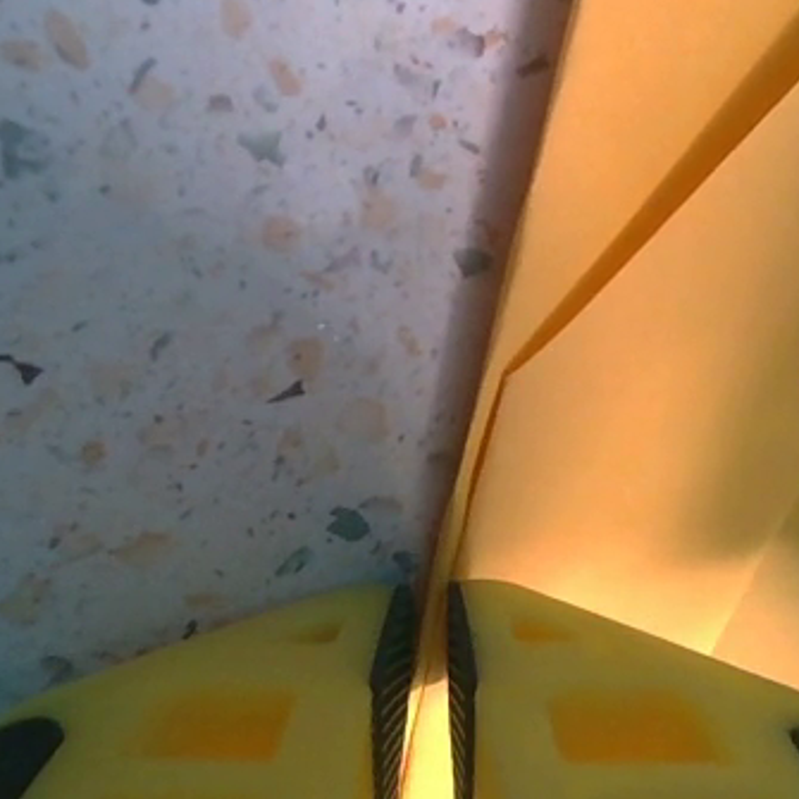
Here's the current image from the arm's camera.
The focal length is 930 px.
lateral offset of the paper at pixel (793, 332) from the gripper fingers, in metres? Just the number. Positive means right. 0.04
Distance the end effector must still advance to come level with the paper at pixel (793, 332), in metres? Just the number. 0.03
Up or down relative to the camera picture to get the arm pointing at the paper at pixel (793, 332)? up
